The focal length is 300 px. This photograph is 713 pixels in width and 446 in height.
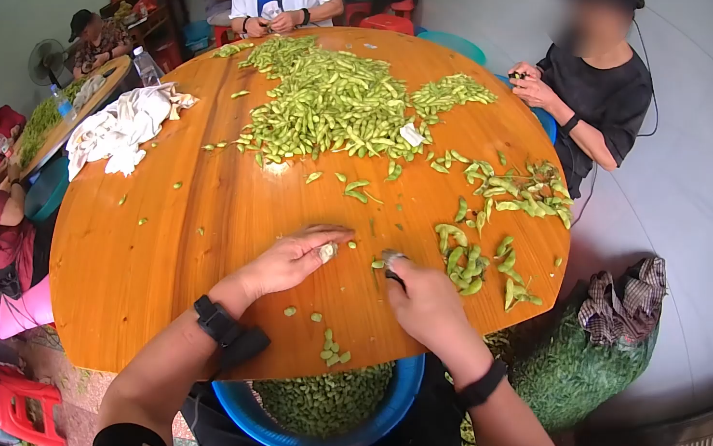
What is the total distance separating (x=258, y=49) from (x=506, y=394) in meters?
1.04

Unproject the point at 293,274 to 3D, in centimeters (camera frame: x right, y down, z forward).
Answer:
(-7.5, 6.1, 34.3)

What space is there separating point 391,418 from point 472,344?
0.28 metres

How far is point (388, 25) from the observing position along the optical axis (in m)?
1.79

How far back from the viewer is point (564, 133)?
67.6 cm

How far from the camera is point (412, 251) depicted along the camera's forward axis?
429 mm

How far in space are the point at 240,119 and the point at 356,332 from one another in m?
0.53

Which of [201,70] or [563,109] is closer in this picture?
[563,109]

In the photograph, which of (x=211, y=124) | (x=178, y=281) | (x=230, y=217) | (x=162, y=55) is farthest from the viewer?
(x=162, y=55)

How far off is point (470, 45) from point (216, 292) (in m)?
1.87

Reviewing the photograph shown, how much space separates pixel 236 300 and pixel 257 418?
0.33 meters

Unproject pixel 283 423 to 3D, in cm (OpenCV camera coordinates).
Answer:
(-14.6, 40.8, 48.7)

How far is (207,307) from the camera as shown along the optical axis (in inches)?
11.56

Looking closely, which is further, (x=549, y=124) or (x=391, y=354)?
(x=549, y=124)

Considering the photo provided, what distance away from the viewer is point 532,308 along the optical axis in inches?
14.49

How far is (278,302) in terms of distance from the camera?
1.251 ft

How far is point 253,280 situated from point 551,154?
648mm

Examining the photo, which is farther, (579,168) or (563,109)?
(579,168)

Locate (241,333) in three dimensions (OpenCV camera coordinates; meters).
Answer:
(-0.144, 0.139, 0.333)

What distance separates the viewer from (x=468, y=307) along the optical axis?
377mm

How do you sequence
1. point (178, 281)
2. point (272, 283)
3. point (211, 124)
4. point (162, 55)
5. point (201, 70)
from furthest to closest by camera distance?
point (162, 55), point (201, 70), point (211, 124), point (178, 281), point (272, 283)

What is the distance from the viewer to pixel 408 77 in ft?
2.33

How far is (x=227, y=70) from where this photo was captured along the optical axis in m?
0.77
